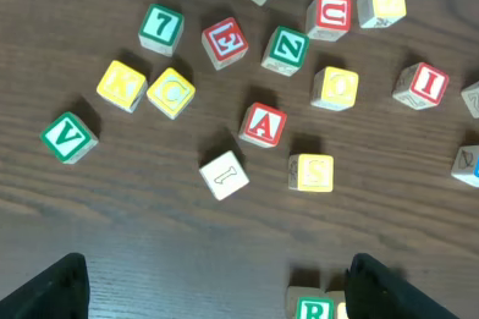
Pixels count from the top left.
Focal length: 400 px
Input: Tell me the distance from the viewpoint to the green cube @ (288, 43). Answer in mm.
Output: 337 millimeters.
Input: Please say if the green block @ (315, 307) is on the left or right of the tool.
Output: Right.
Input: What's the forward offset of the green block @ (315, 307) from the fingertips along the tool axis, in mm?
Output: 156 millimeters.
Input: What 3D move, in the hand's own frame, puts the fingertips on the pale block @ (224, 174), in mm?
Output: Right: 8 millimeters, then down: 97 millimeters, then forward: 205 millimeters.
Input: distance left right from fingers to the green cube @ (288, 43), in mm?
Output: Right: 64 millimeters.
